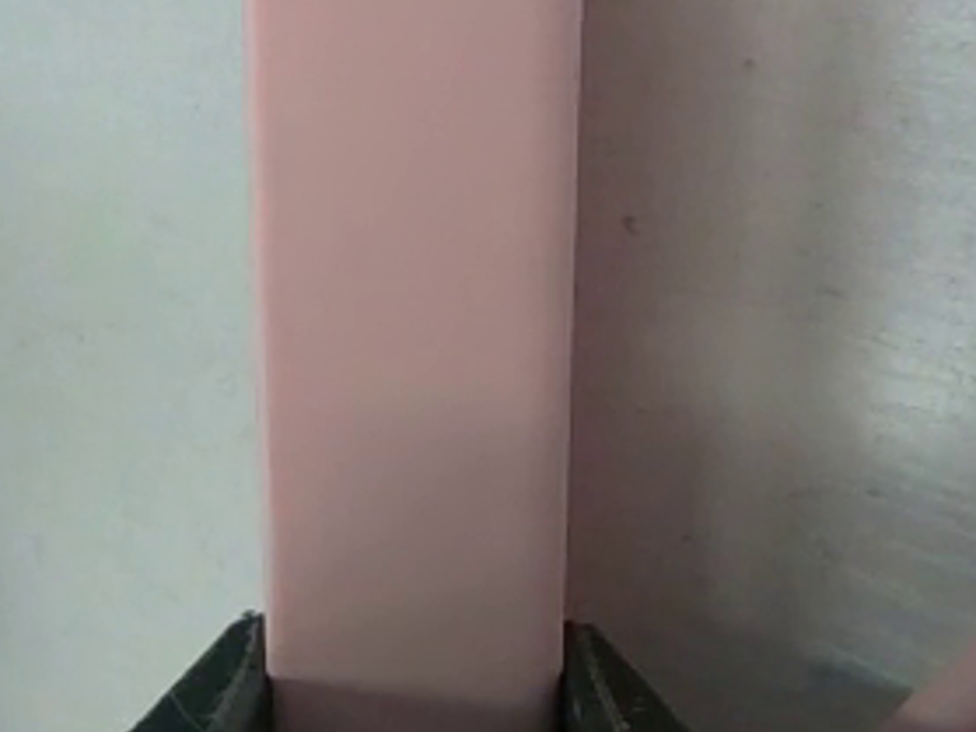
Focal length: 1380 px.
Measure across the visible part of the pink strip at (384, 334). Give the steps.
Actual span ~ 2.6 cm
Opposite edges: (264, 334), (568, 334)
Span in pixels = 568 - 264 = 304 px
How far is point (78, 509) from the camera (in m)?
0.236
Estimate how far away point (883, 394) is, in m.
0.129
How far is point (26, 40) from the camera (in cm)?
21.7
